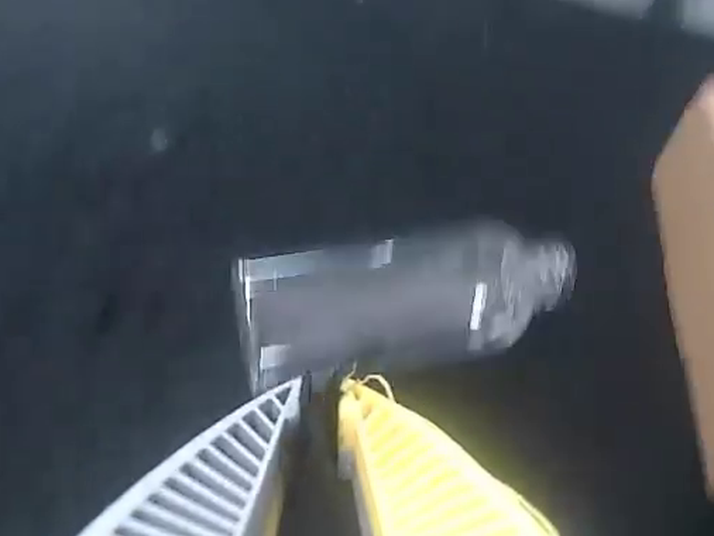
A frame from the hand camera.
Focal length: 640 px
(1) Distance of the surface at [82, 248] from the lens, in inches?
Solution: roughly 9.6 inches
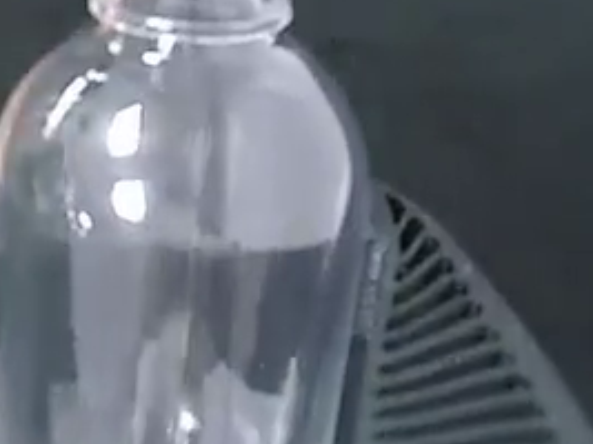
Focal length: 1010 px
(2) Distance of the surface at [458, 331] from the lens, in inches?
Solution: roughly 5.0 inches
